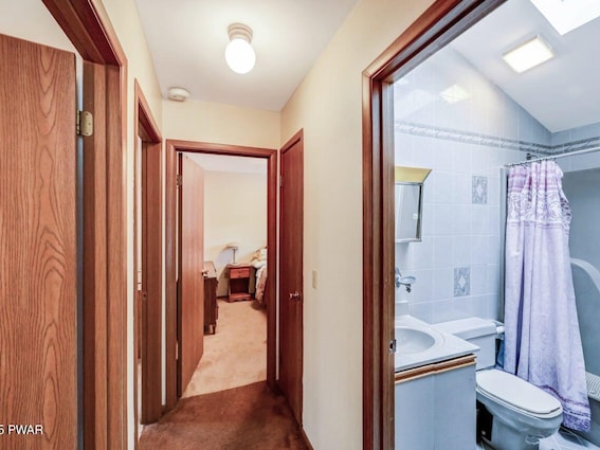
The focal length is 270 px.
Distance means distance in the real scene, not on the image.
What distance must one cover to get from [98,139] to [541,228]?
2.80 meters

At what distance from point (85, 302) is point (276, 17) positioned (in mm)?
1475

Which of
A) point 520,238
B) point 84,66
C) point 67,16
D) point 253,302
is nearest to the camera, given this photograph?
point 67,16

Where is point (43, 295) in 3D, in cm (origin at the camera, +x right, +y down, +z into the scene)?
(-80, 22, 85)

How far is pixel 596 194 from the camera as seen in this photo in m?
2.13

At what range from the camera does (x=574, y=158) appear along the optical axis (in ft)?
7.34

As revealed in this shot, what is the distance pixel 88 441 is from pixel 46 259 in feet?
2.18

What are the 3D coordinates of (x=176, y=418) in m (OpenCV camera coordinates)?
(-0.90, 1.42, 1.97)

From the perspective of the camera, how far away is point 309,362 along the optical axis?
5.65 ft

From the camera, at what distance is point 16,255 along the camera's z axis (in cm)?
82

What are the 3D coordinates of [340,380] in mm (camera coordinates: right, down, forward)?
(203, 779, 1335)

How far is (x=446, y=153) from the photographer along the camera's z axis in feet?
6.45

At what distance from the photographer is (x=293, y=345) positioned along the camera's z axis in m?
2.00

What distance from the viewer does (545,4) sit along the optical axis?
163 centimetres

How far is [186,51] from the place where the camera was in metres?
1.58

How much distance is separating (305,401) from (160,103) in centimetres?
236

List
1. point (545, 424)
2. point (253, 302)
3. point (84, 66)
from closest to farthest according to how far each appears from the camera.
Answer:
point (84, 66), point (545, 424), point (253, 302)

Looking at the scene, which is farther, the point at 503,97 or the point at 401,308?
the point at 503,97

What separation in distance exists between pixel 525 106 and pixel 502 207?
0.90 m

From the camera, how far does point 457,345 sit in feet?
4.89

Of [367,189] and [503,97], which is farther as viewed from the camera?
[503,97]

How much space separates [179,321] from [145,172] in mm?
1186

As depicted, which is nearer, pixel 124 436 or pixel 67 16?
pixel 67 16
